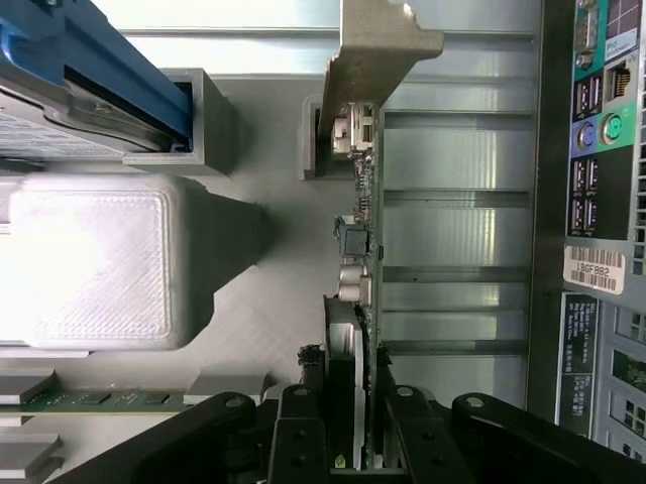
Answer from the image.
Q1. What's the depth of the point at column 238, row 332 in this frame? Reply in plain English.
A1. In this image, the depth of the point at column 238, row 332 is roughly 20.5 centimeters.

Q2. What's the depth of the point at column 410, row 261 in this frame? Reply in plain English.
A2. In this image, the depth of the point at column 410, row 261 is roughly 20.8 centimeters.

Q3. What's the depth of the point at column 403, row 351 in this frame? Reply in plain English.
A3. In this image, the depth of the point at column 403, row 351 is roughly 21.2 centimeters.

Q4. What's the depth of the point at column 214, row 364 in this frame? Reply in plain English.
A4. In this image, the depth of the point at column 214, row 364 is roughly 20.6 centimeters.

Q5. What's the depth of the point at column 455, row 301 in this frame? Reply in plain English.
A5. In this image, the depth of the point at column 455, row 301 is roughly 20.9 centimeters.

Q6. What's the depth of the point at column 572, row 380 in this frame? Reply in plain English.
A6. In this image, the depth of the point at column 572, row 380 is roughly 19.7 centimeters.

